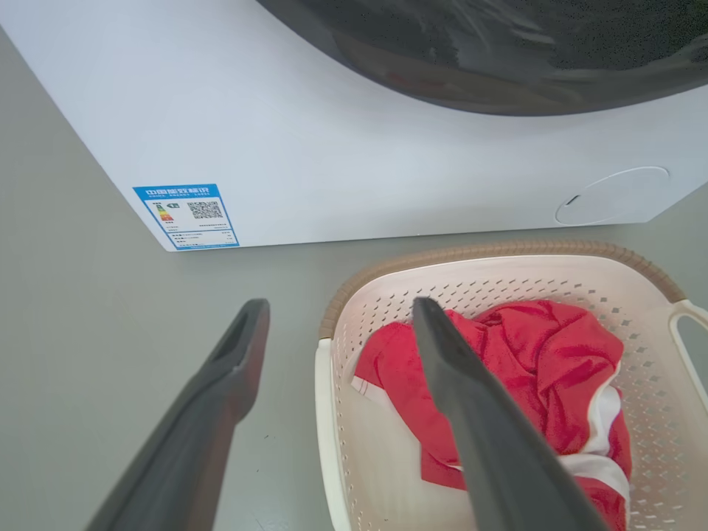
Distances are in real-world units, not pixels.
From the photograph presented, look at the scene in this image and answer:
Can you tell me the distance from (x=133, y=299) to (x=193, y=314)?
0.235ft

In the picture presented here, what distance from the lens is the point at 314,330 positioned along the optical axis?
0.396m

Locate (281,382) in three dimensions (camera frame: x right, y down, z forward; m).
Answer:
(-0.075, 0.120, 0.372)

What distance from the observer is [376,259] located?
429 millimetres

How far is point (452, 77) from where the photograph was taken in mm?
208

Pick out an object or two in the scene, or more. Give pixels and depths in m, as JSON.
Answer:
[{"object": "dark round door", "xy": [541, 51], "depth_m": 0.201}]

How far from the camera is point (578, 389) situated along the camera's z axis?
295mm

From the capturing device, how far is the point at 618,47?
0.202 metres

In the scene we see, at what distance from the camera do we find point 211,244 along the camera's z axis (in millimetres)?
391

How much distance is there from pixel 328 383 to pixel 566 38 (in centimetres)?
24.9

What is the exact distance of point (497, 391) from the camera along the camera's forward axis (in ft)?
0.229

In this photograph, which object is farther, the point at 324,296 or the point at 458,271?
the point at 324,296

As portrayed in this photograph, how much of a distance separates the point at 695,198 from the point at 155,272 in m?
0.743

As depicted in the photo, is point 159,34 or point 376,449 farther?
point 376,449

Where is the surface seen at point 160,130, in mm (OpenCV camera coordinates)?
(-136, -94, 243)

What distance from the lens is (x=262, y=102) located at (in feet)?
0.760

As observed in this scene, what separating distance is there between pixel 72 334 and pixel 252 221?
0.233 meters

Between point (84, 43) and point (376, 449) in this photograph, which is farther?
point (376, 449)
